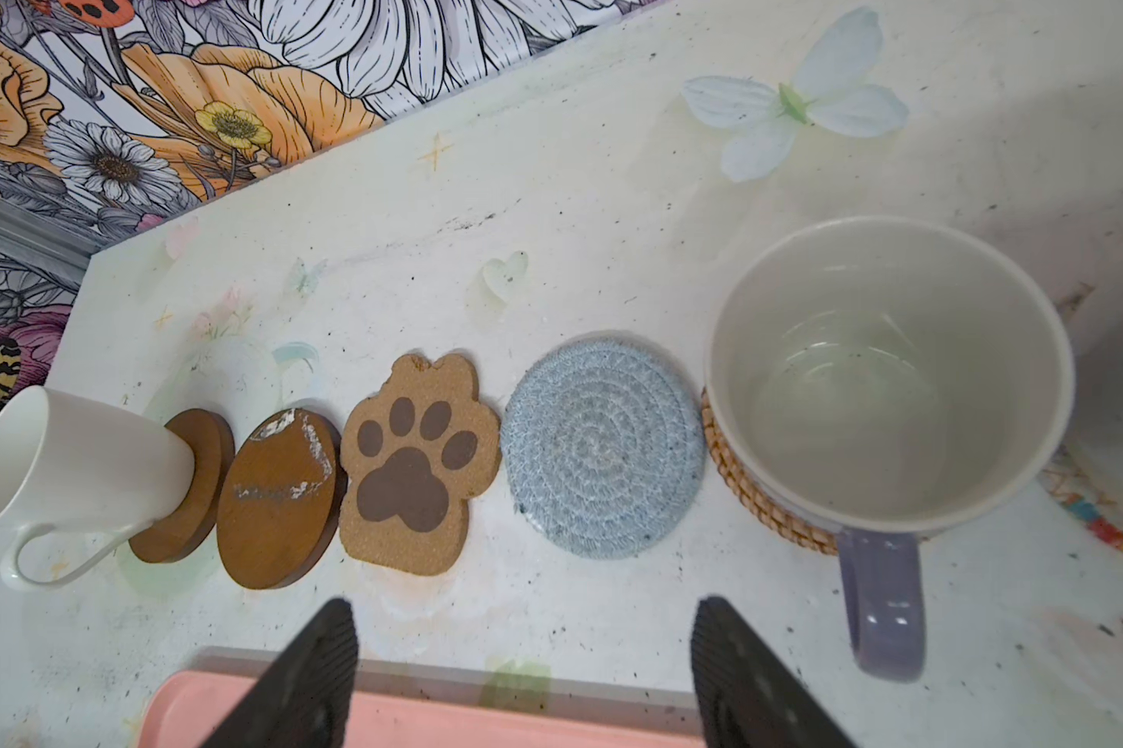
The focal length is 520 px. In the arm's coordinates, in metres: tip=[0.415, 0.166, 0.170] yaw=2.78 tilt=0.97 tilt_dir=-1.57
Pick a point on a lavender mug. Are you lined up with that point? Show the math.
Lavender mug: pixel (890, 378)
Spot straight below the gripper: (694, 594)
Error right in the picture ≈ 0.089 m
Error up in the picture ≈ 0.076 m
Picture right, in the arm's axes = (cos(yaw), sin(yaw)) = (cos(2.78), sin(2.78)) = (-0.935, 0.354)
Picture up, in the arm's axes = (-sin(yaw), cos(yaw)) = (-0.354, -0.935)
Move = error right * picture right + error up * picture up = 0.089 * (-0.935, 0.354) + 0.076 * (-0.354, -0.935) = (-0.110, -0.040) m
Goal = tip + move = (0.415, 0.166) + (-0.110, -0.040) = (0.305, 0.126) m
Distance to move = sqrt((-0.110)^2 + (-0.040)^2) = 0.117 m
Lined up (within 0.02 m)? 0.117 >= 0.02, so no
